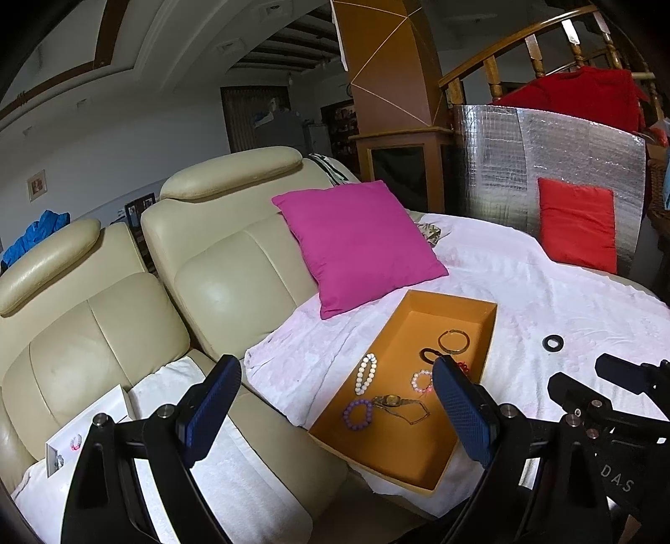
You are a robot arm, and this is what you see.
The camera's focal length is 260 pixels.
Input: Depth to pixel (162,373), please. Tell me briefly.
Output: About 51.9 cm from the camera.
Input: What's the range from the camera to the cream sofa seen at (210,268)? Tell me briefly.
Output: Approximately 59.2 cm.
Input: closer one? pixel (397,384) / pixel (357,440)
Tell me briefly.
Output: The closer one is pixel (357,440).
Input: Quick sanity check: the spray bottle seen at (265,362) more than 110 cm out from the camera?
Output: I don't see the spray bottle anywhere in the frame.
